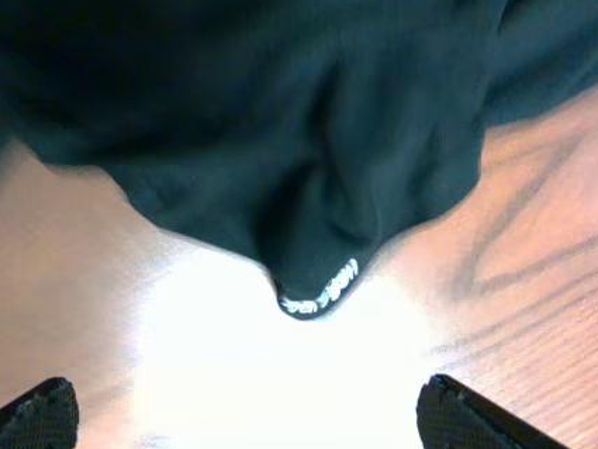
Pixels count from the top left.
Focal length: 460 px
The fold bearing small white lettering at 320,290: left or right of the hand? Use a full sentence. From the hand's current position, the fold bearing small white lettering at 320,290 is to the right.
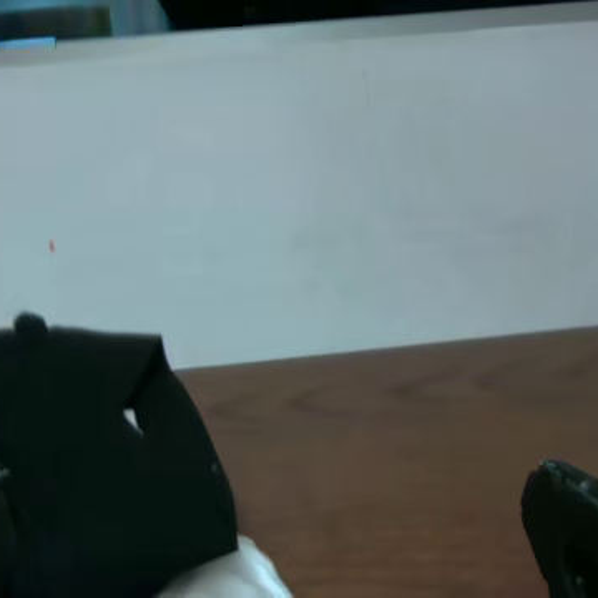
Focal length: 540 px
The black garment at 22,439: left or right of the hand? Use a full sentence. From the hand's current position, the black garment at 22,439 is to the left.
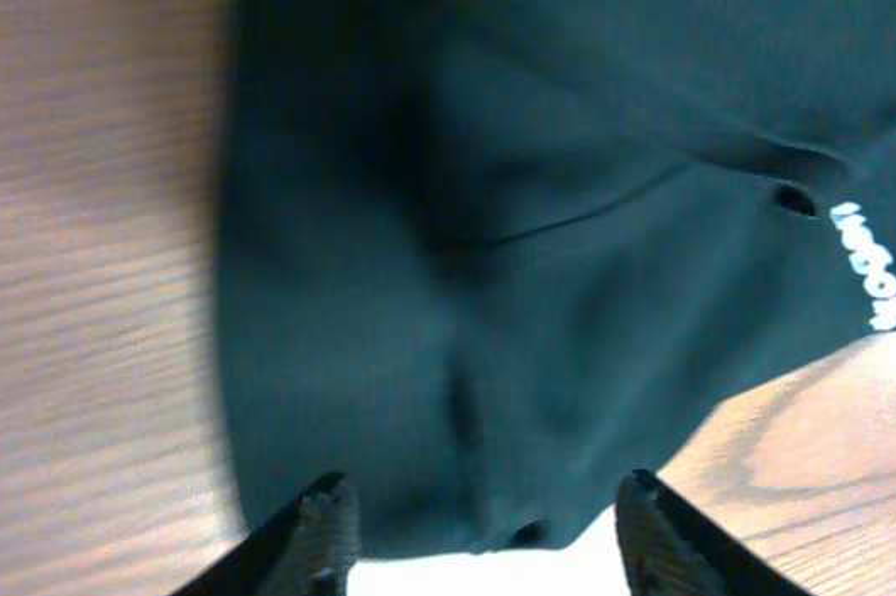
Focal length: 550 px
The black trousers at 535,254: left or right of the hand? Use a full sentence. From the hand's current position, the black trousers at 535,254 is to the right.
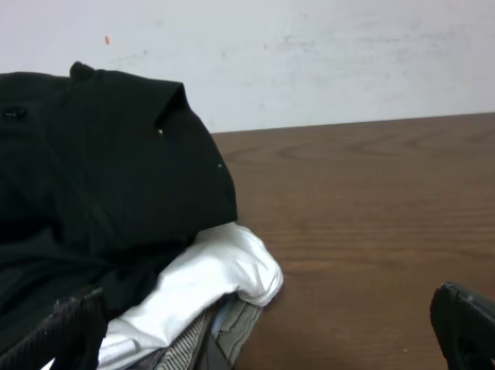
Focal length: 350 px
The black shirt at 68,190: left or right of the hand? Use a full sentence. From the hand's current position, the black shirt at 68,190 is to the left.
